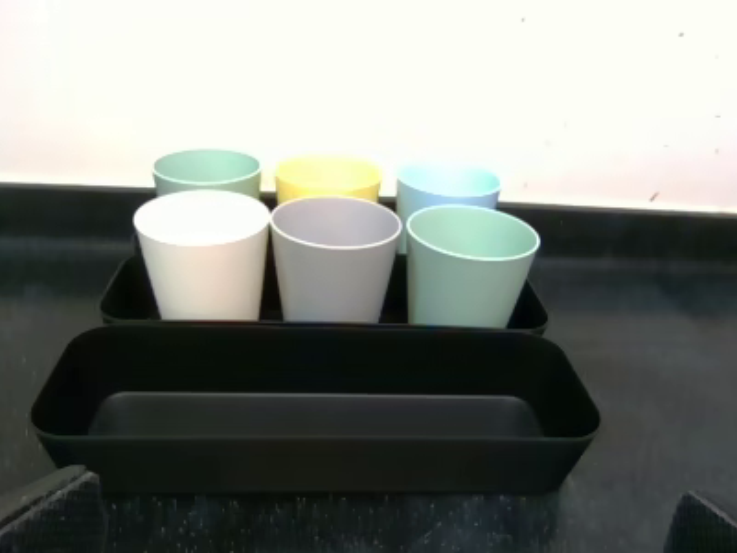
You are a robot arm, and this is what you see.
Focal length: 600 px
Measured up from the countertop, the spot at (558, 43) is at 7 in.
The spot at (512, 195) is 2 in above the countertop.
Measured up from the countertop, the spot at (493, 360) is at 1 in.
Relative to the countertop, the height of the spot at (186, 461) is 1 in.
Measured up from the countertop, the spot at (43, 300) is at 0 in.
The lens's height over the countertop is 9 in.
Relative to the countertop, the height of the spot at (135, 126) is 4 in.
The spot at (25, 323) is 0 in above the countertop.
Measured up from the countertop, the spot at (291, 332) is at 2 in.
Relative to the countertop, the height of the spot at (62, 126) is 4 in.
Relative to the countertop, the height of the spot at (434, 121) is 4 in.
